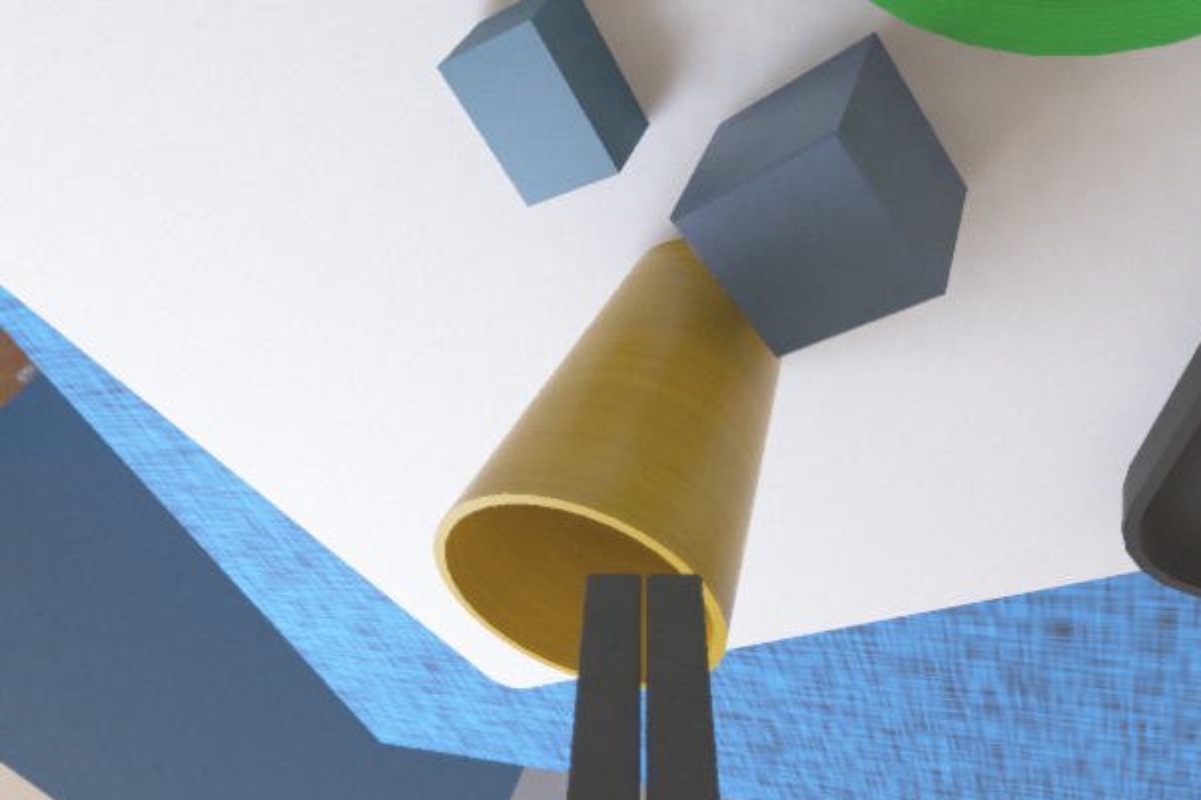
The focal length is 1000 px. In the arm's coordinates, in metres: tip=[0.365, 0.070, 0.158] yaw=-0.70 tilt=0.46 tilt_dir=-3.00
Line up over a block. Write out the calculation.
Block: pixel (826, 202)
Going straight down, the gripper lands at: (803, 214)
Gap right in the image ≈ 0.005 m
Gap up in the image ≈ 0.004 m
Image right, in the arm's axes = (cos(yaw), sin(yaw)) = (cos(-0.70), sin(-0.70)) = (0.765, -0.644)
Image up, in the arm's axes = (-sin(yaw), cos(yaw)) = (0.644, 0.765)
Move = gap right · image right + gap up · image up = 0.005 · (0.765, -0.644) + 0.004 · (0.644, 0.765) = (0.006, 0.000) m
Target = tip + move = (0.365, 0.070) + (0.006, 0.000) = (0.371, 0.070) m
Length of the move = √(0.006² + 0.000²) = 0.006 m
Lined up before the move (within 0.02 m)? 0.006 < 0.02, so yes
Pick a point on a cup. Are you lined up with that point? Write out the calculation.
Cup: pixel (623, 459)
Going straight down, the gripper lands at: (803, 214)
Gap right in the image ≈ -0.025 m
Gap up in the image ≈ -0.037 m
Image right, in the arm's axes = (cos(yaw), sin(yaw)) = (cos(-0.70), sin(-0.70)) = (0.765, -0.644)
Image up, in the arm's axes = (-sin(yaw), cos(yaw)) = (0.644, 0.765)
Move = gap right · image right + gap up · image up = -0.025 · (0.765, -0.644) + (-0.037) · (0.644, 0.765) = (-0.043, -0.012) m
Target = tip + move = (0.365, 0.070) + (-0.043, -0.012) = (0.322, 0.058) m
Length of the move = √((-0.043)² + (-0.012)²) = 0.045 m
Lined up (within 0.02 m)? 0.045 ≥ 0.02, so no
